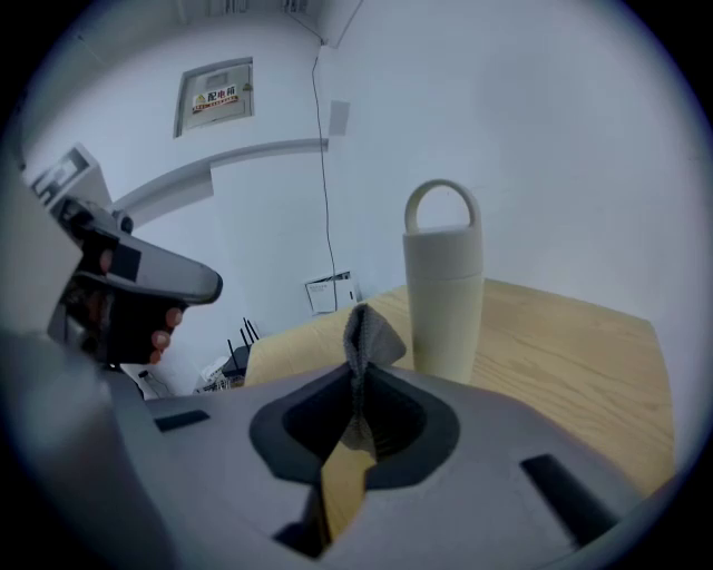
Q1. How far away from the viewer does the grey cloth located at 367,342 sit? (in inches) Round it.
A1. Depth: 4 in.

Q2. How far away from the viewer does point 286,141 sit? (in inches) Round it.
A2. Depth: 27 in.

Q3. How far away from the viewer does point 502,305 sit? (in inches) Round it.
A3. Depth: 11 in.

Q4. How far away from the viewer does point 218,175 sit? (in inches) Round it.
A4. Depth: 25 in.

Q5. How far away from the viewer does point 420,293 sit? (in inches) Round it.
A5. Depth: 5 in.

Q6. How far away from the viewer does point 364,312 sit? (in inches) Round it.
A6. Depth: 4 in.

